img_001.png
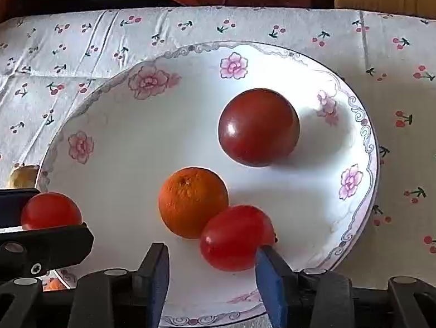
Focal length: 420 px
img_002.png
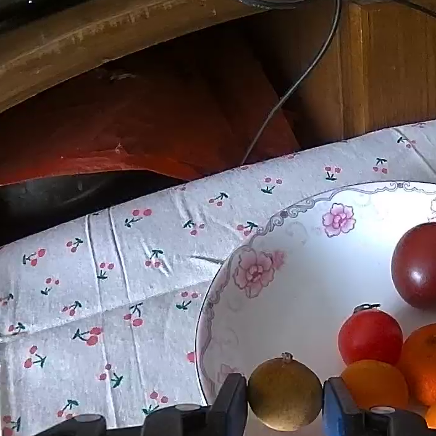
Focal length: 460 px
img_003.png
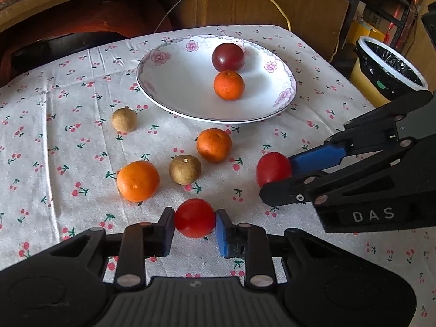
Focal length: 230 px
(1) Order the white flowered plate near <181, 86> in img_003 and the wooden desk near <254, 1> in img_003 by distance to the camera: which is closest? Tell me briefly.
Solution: The white flowered plate is closer.
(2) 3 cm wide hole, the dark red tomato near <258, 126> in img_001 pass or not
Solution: No.
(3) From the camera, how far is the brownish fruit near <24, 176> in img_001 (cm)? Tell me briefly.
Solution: Maybe 24.1 cm.
